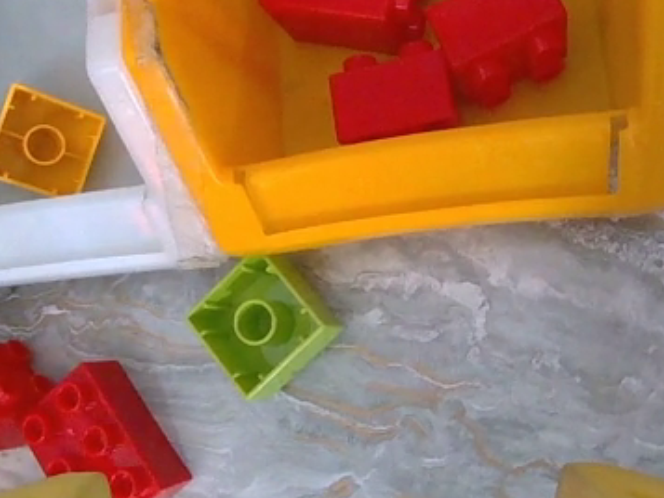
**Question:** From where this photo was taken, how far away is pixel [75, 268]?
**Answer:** Approximately 21.8cm

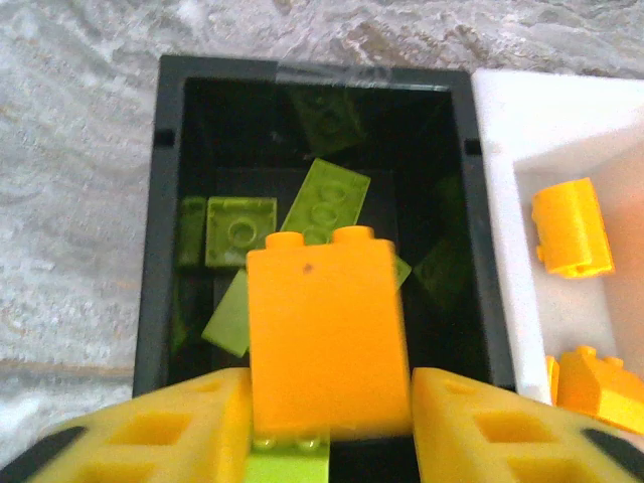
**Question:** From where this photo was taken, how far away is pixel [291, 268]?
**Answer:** Approximately 9.0cm

